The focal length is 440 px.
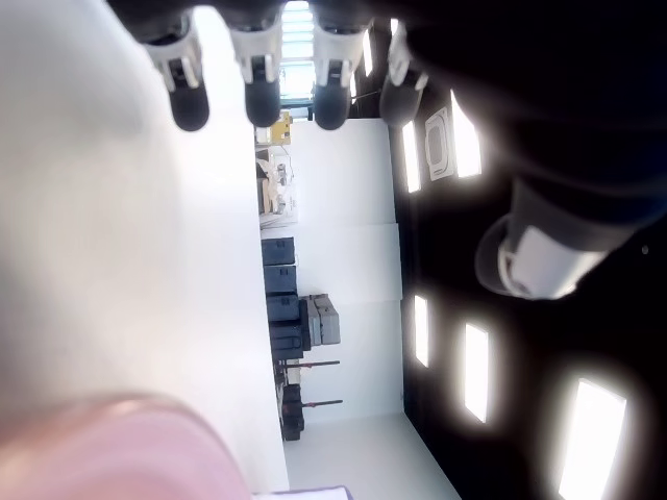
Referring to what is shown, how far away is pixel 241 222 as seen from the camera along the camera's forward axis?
0.37m

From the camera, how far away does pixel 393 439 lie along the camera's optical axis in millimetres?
3392

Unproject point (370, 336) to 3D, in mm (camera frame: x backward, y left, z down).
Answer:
(-3638, -331, 714)

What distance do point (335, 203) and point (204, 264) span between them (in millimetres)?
3316

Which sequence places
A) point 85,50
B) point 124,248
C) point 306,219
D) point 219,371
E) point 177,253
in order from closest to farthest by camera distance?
point 85,50
point 124,248
point 177,253
point 219,371
point 306,219

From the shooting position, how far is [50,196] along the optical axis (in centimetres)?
6.4

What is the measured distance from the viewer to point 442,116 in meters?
2.90

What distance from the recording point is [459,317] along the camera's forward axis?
2921mm

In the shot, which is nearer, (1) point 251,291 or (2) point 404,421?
(1) point 251,291

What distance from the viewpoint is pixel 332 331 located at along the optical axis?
318.4 cm

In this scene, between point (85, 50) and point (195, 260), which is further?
point (195, 260)

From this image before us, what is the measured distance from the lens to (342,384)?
11.931 ft

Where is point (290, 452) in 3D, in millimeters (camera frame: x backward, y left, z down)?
(-3187, 326, 1596)

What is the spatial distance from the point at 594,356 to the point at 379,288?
205.5 centimetres

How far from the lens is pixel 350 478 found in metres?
2.96

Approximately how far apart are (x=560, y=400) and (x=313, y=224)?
2.28 metres

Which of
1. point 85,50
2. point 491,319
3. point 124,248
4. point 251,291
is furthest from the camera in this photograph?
point 491,319

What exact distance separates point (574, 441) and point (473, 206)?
160.1cm

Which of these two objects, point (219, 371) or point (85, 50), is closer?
point (85, 50)

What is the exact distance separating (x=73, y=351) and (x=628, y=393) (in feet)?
7.01

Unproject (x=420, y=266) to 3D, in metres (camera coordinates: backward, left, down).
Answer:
(-3.442, -0.710, 0.111)

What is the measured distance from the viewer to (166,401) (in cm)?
12.1

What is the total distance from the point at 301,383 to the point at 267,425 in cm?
331.2
